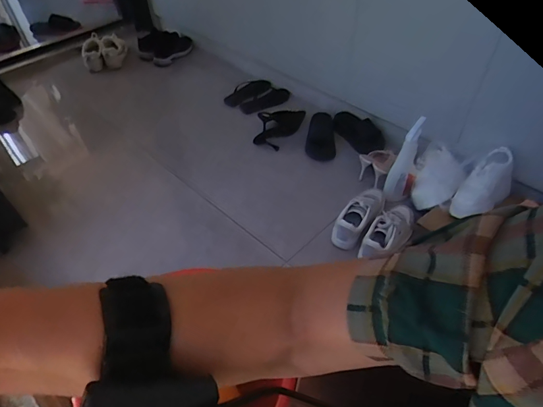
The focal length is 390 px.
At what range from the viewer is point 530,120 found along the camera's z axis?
1108mm

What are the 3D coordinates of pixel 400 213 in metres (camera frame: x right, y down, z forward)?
(0.363, 0.029, 1.081)

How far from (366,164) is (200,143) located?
917mm

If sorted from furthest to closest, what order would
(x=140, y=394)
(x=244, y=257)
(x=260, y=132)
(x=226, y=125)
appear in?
(x=226, y=125)
(x=260, y=132)
(x=244, y=257)
(x=140, y=394)

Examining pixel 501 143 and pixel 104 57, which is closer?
pixel 501 143

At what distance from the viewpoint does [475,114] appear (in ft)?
3.68

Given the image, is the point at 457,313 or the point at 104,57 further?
the point at 104,57

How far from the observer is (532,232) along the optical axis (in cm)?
20.5

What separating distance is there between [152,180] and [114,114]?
72.6 centimetres

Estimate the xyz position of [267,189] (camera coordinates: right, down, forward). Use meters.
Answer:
(-0.012, -0.043, 1.231)

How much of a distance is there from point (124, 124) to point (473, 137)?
1.57m

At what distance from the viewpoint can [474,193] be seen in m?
1.02

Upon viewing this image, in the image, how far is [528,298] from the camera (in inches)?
7.32

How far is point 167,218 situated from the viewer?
3.841 feet

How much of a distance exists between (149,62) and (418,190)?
1.43 meters

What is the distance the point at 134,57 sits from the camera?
1.80m

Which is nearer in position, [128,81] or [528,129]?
[528,129]

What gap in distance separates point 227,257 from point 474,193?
685 mm

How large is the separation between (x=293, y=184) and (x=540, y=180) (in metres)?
0.72

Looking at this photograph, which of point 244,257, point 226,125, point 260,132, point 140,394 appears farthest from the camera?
point 226,125

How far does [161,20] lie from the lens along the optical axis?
205.6cm

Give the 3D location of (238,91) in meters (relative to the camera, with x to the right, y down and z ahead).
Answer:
(-0.143, -0.484, 1.659)

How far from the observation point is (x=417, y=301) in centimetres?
21.4
